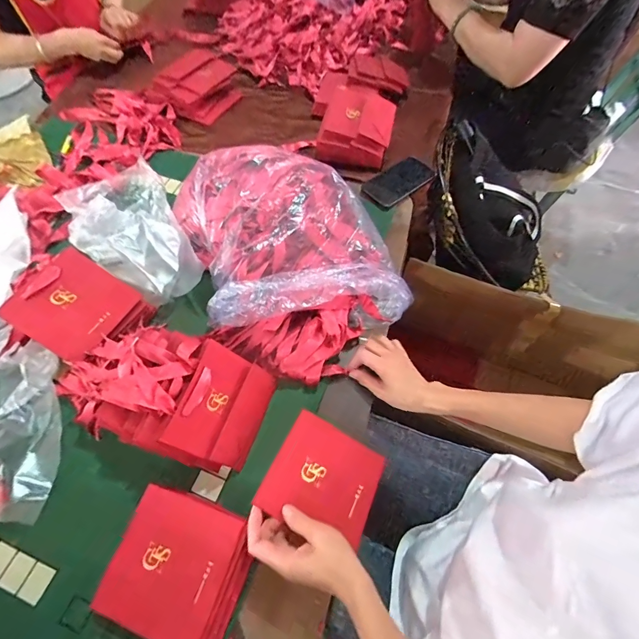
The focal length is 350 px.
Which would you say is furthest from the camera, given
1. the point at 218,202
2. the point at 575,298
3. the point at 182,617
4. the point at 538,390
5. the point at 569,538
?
the point at 575,298

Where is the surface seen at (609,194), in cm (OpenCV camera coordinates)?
(109.1, -47.1, 133.2)

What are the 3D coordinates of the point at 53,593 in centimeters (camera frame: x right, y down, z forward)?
(-33.3, 34.2, 44.3)

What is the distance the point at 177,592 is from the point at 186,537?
0.181 ft

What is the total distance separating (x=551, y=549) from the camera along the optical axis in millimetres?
272

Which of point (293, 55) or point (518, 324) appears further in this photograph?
point (293, 55)

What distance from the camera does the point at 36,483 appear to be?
0.480m

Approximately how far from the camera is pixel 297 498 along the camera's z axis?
0.446m

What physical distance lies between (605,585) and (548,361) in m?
0.844

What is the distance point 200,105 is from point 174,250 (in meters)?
0.476

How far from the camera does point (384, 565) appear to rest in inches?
20.34

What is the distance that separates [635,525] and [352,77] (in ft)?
3.067

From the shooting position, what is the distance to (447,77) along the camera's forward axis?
3.473 ft

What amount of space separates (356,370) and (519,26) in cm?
75.3

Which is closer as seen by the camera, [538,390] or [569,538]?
[569,538]

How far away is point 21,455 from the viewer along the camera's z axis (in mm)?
488

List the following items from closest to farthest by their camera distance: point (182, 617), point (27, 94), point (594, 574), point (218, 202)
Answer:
point (594, 574) → point (182, 617) → point (218, 202) → point (27, 94)

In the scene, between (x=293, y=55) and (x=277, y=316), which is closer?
(x=277, y=316)

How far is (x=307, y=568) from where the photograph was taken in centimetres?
37.5

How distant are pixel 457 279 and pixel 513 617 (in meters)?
0.611

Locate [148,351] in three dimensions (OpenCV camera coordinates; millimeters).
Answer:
(-222, 41, 460)

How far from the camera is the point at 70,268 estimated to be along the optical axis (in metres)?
0.548

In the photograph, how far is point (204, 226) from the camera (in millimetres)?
545
